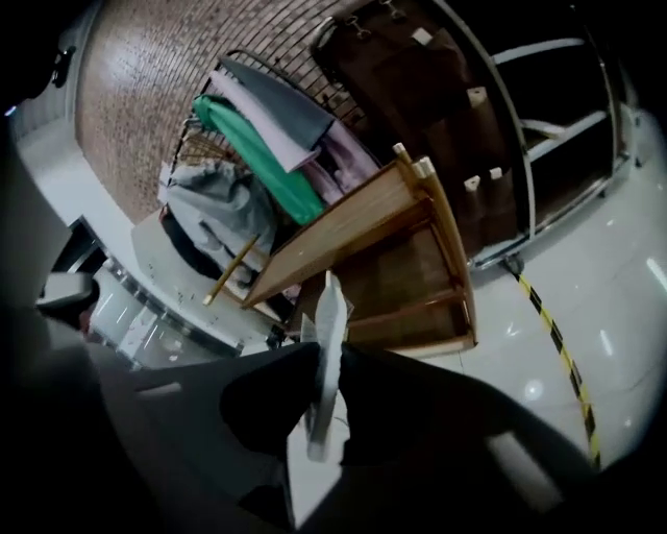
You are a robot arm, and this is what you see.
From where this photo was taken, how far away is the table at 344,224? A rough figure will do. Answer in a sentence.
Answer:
The table at 344,224 has a depth from the camera of 341 mm.
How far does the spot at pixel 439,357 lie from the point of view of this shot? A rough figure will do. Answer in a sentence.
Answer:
The distance between the lens and the spot at pixel 439,357 is 524 mm.
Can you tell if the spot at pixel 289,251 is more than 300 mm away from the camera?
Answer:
Yes
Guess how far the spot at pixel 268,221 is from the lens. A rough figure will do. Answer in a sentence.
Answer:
The spot at pixel 268,221 appears at a camera distance of 910 mm.
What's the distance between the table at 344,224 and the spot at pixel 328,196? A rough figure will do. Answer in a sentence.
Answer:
The straight-line distance between the table at 344,224 and the spot at pixel 328,196 is 317 mm.
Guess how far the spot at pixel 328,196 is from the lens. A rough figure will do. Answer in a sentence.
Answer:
The photo places the spot at pixel 328,196 at a depth of 595 mm.
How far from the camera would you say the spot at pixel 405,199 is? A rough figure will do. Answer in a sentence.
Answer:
From where the picture was taken, the spot at pixel 405,199 is about 221 mm away.
